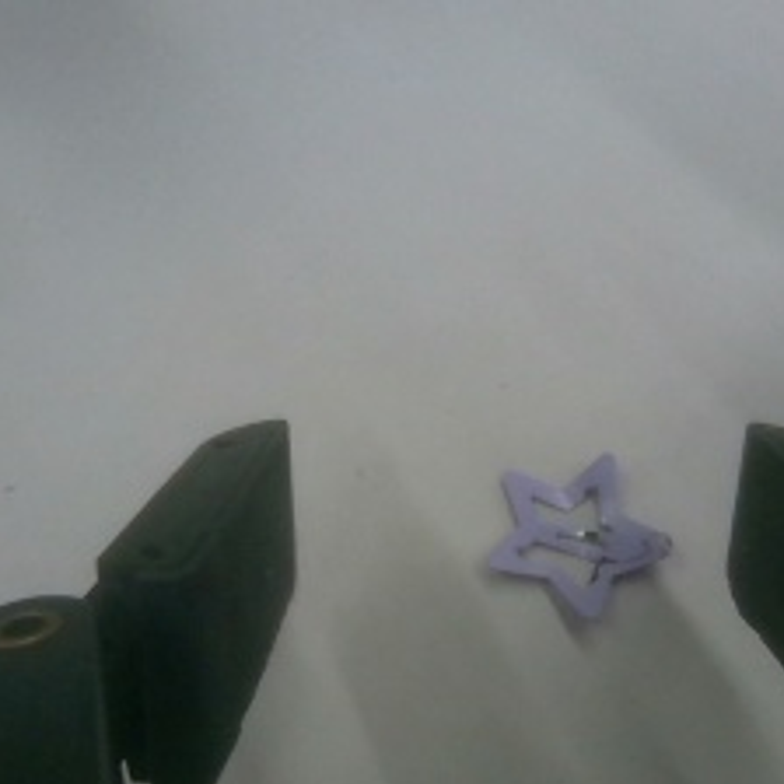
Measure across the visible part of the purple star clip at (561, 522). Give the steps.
Actual size ≈ 2.4 cm
Endpoints: (517, 473), (613, 580)
Apparent size = sqrt((613 - 517)^2 + (580 - 473)^2) = 144 px
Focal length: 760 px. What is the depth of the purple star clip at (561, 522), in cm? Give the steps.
Distance from the camera = focal length * actual size / apparent size = 760 * 2.4 / 144 = 12.7 cm
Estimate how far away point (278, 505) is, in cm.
8.6
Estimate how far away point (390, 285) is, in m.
0.157
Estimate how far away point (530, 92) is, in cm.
19.3
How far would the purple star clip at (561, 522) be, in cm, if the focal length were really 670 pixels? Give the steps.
Distance from the camera = focal length * actual size / apparent size = 670 * 2.4 / 144 = 11.2 cm
